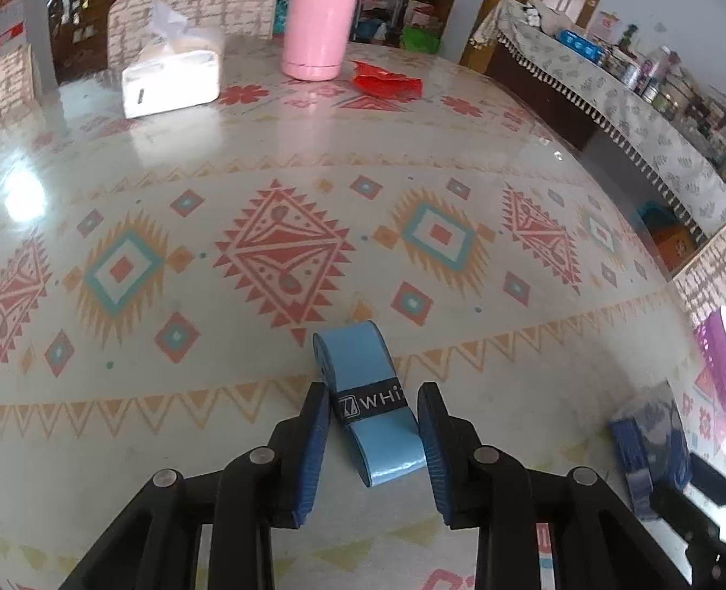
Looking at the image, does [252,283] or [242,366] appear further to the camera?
[252,283]

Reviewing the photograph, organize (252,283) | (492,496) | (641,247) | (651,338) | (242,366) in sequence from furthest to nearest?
1. (641,247)
2. (651,338)
3. (252,283)
4. (242,366)
5. (492,496)

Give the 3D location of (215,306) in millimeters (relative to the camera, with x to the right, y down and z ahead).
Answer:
(-69, 5, 144)

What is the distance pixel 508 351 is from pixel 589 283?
110 mm

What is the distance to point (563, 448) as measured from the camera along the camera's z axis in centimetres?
13.3

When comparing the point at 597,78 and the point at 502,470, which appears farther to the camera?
the point at 597,78

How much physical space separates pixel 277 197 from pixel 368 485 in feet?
0.532

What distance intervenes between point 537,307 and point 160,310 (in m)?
0.206

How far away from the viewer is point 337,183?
0.207 metres

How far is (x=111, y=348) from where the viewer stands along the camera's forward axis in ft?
0.396

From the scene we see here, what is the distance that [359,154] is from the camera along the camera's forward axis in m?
0.231

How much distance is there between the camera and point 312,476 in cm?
7.8

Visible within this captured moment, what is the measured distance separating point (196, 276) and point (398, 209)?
0.412 feet

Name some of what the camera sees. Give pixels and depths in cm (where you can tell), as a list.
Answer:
- black band (369, 406)
- patterned glossy tabletop (268, 163): 20.8 cm

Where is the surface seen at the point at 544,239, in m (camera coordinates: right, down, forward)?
(0.136, -0.043, 0.220)

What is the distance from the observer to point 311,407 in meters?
0.101

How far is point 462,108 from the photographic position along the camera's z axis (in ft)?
1.095

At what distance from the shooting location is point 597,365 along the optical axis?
0.165 metres
